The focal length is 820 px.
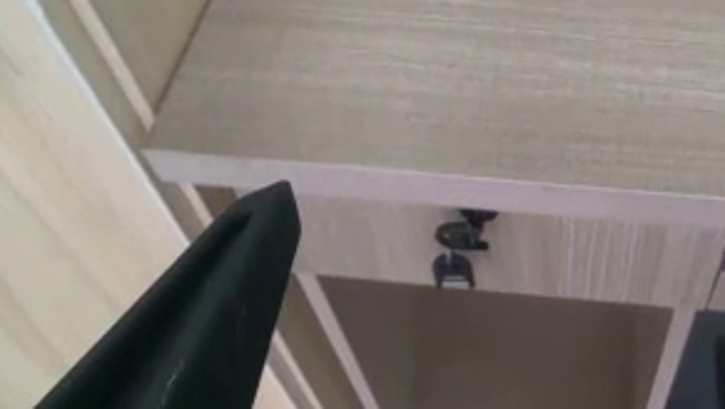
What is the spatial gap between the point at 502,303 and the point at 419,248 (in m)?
0.557

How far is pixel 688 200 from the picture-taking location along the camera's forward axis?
38.5cm

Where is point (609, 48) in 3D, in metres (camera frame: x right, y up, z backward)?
(0.139, 0.089, -0.444)

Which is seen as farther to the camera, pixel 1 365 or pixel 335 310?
pixel 1 365

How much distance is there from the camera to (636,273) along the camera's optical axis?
472mm

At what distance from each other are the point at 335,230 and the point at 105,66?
0.154 m

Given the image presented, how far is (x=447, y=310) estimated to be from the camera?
102.3 centimetres

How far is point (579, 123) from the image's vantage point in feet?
1.369

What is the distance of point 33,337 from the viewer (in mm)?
728

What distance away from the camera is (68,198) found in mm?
515

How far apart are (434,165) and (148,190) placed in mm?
171

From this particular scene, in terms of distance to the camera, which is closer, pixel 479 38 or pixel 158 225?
pixel 479 38

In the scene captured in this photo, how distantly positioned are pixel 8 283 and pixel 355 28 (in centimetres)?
33.3

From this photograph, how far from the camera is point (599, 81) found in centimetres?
43.2

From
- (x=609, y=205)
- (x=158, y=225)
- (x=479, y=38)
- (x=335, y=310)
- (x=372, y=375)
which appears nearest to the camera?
(x=609, y=205)

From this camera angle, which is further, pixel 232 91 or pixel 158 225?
pixel 158 225

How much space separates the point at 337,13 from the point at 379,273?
6.41 inches

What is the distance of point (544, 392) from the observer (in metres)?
0.937

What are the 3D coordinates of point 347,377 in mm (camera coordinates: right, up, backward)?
(-14, -171, -810)

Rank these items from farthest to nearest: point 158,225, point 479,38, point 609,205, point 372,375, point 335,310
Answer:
point 372,375, point 335,310, point 158,225, point 479,38, point 609,205

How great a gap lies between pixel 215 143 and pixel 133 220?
0.106 m

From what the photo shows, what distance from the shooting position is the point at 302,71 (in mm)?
467

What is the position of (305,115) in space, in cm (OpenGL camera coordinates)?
(-2.9, 4.7, -44.7)
